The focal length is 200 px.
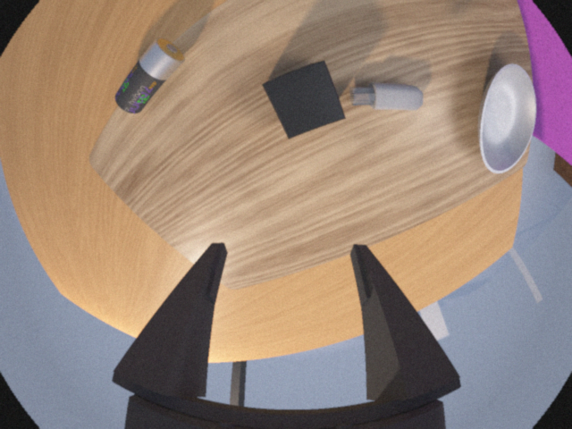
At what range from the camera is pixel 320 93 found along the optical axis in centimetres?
8.9

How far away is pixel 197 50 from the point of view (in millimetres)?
93

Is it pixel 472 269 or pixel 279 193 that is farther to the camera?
pixel 472 269

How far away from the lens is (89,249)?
23.7 cm

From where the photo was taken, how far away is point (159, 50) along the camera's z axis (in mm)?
72

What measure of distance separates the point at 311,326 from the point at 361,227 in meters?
0.311

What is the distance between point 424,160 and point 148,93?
8.65 inches

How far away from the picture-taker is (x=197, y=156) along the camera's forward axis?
146 mm

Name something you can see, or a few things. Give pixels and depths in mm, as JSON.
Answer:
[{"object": "plug", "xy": [387, 96], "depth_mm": 104}, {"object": "battery", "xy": [148, 75], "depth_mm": 81}, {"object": "cube", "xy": [305, 99], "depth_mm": 92}, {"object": "bowl", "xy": [491, 125], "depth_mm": 109}]

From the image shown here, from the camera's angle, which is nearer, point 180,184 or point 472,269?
point 180,184

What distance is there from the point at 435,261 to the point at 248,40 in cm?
35.5

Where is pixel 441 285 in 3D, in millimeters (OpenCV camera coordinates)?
(325, 148, 317)

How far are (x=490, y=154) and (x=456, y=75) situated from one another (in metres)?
0.091

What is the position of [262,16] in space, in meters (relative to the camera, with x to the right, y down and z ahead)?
(-0.015, -0.122, 0.082)

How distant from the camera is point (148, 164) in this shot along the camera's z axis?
0.147 metres

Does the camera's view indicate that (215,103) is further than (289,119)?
Yes

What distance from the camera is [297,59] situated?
0.102m

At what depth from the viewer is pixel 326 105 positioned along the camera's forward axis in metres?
0.093
